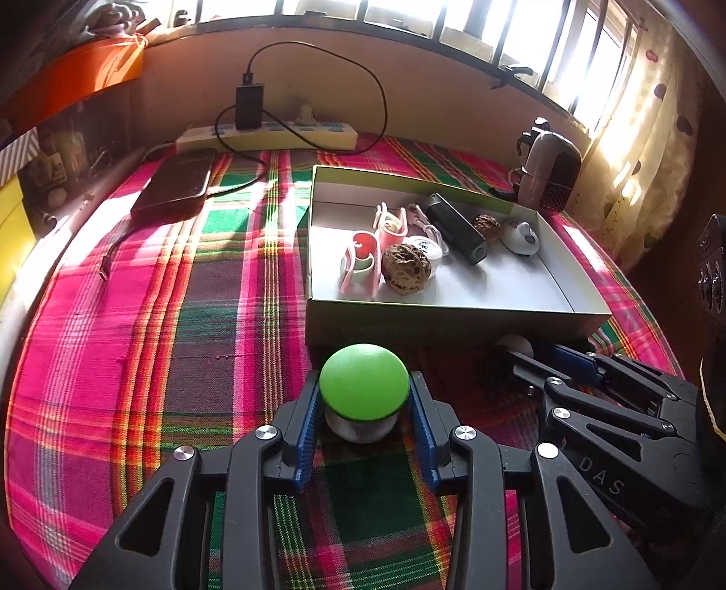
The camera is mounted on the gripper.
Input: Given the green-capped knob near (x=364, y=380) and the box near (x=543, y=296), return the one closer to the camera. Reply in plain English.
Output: The green-capped knob is closer to the camera.
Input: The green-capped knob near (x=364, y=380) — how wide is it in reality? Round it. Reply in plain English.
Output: Around 3 cm across.
